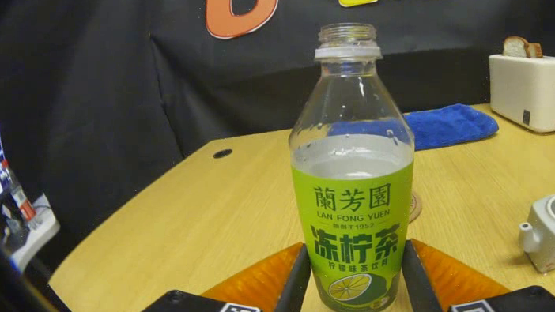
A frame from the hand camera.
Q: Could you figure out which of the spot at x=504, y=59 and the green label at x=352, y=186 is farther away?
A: the spot at x=504, y=59
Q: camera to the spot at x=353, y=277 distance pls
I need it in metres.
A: 0.111 m
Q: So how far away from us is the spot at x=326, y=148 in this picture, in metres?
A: 0.097 m
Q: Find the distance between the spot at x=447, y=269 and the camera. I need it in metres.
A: 0.088 m
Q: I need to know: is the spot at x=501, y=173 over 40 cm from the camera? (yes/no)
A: no
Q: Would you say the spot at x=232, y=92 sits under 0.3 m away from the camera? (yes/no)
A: no
